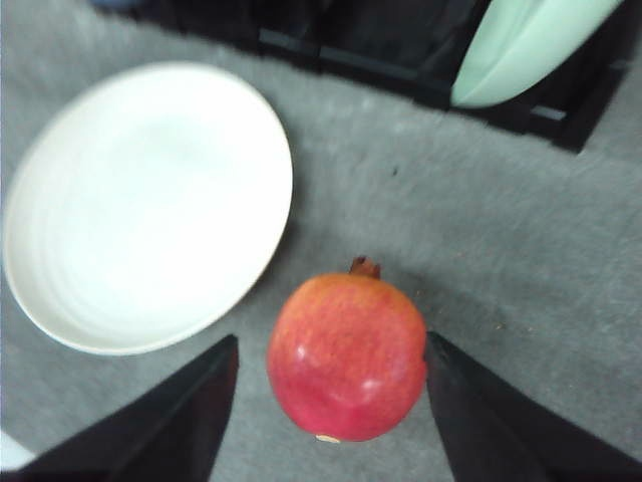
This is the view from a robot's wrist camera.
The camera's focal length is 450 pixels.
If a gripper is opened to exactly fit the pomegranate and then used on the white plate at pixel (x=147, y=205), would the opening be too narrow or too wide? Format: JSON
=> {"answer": "too narrow"}
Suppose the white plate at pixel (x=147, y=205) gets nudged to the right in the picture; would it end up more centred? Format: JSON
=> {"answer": "yes"}
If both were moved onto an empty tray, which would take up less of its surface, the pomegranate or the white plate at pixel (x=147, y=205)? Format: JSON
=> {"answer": "the pomegranate"}
